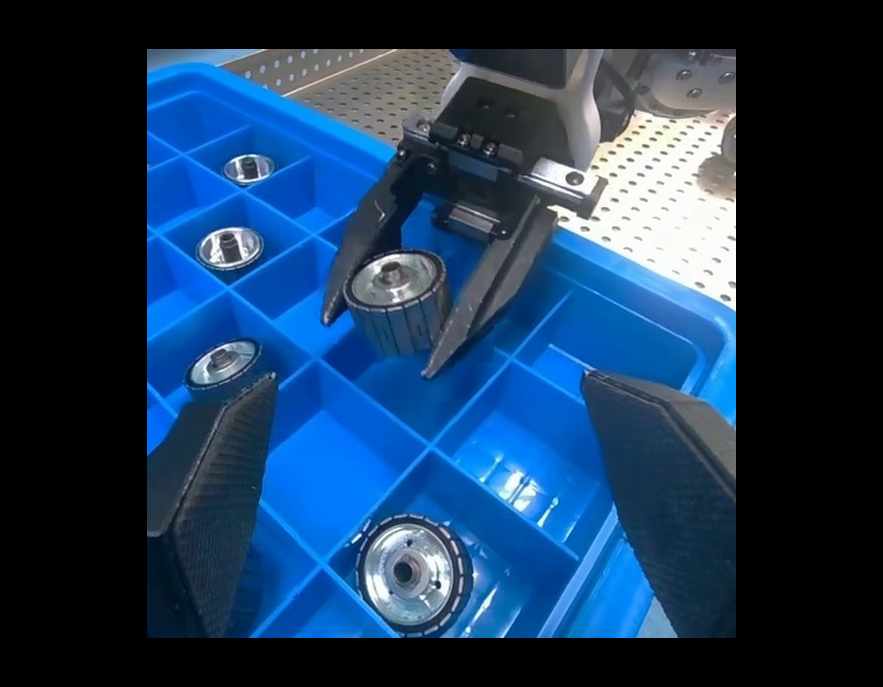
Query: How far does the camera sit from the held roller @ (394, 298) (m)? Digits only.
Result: 0.159
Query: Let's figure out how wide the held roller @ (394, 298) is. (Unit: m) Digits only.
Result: 0.033
